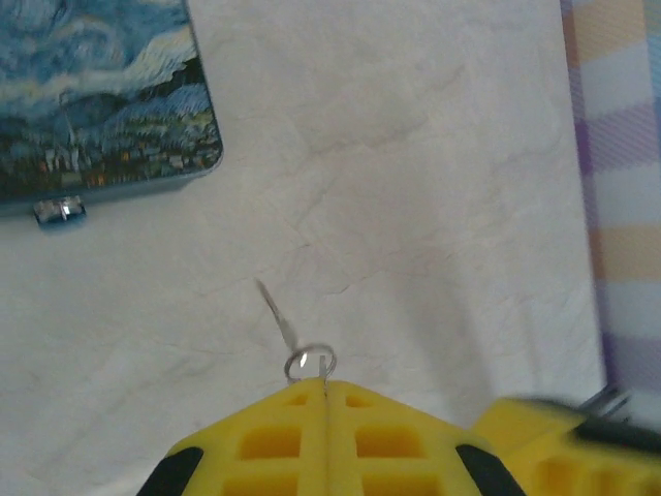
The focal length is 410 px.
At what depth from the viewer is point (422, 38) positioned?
433 mm

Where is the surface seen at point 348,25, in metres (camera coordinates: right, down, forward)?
(0.023, -0.212, 0.380)

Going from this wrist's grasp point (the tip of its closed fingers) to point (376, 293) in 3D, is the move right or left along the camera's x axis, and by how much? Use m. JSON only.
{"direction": "right", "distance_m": 0.048}

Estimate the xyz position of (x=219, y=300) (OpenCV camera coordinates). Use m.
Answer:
(-0.079, 0.038, 0.304)

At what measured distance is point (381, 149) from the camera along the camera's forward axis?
1.295 feet

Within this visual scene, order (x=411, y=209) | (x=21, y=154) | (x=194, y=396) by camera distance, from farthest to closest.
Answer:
1. (x=411, y=209)
2. (x=194, y=396)
3. (x=21, y=154)

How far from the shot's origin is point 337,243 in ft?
1.189

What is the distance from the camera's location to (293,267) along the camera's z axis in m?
0.338

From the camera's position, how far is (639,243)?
24.06 inches

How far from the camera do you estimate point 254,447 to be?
0.072 metres

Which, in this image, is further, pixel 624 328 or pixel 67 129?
pixel 624 328

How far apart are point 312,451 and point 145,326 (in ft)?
0.806

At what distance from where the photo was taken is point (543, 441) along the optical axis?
0.113 meters

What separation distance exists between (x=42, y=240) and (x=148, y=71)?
124mm

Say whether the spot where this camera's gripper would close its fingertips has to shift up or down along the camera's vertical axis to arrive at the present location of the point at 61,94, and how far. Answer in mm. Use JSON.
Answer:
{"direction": "up", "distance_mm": 109}

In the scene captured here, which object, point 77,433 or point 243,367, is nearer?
point 77,433

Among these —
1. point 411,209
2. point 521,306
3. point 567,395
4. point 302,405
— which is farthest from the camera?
point 567,395

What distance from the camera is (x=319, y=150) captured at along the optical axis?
357 mm

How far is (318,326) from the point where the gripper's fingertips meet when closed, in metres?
0.258

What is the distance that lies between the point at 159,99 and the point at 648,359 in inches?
29.86

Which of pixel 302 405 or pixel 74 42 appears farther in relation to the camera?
pixel 74 42

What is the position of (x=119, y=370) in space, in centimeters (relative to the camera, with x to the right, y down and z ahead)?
(-13.6, 8.0, 26.6)

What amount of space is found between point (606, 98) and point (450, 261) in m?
0.428

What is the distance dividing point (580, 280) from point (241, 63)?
550 mm

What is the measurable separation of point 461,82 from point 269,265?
31.9 centimetres

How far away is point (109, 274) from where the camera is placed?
0.872 ft

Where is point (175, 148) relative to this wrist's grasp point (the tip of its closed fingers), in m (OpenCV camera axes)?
(-0.082, -0.090, 0.126)
